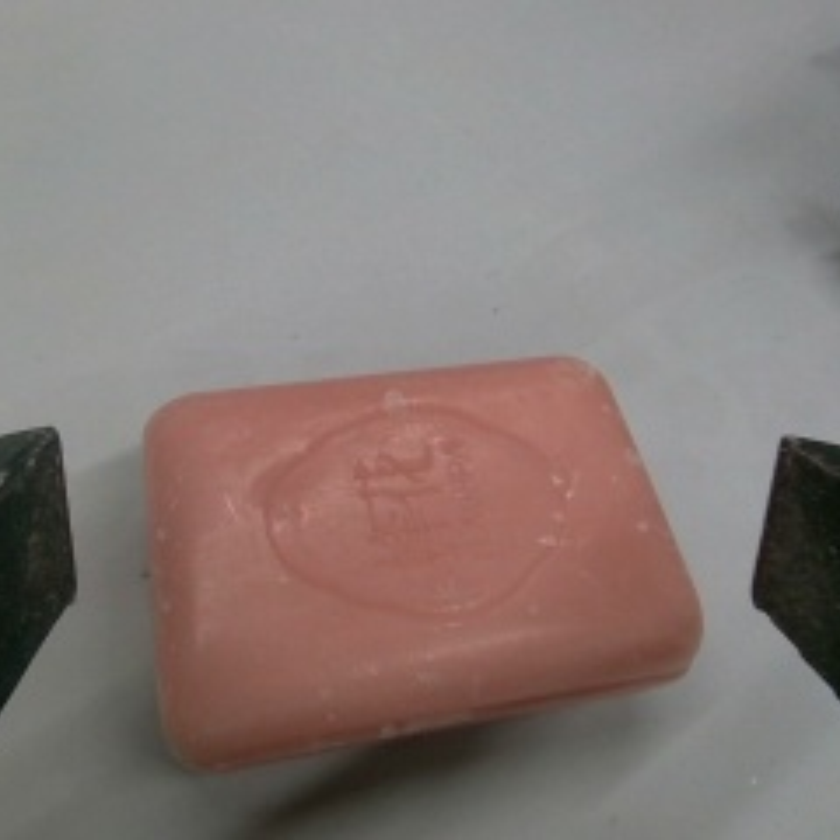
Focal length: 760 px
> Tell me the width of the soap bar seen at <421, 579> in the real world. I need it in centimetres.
roughly 5.1 cm
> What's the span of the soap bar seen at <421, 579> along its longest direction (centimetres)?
roughly 7.2 cm
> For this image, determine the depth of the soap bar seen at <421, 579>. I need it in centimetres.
roughly 10.3 cm
